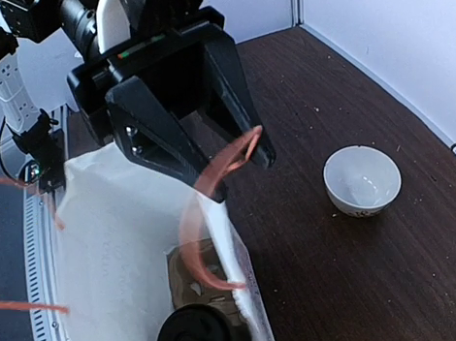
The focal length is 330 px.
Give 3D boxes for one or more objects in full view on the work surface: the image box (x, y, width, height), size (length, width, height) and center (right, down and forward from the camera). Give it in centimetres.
1. white bowl: [323, 146, 79, 71], [12.0, 11.4, 6.4], [20.3, 2.6, 47.5] cm

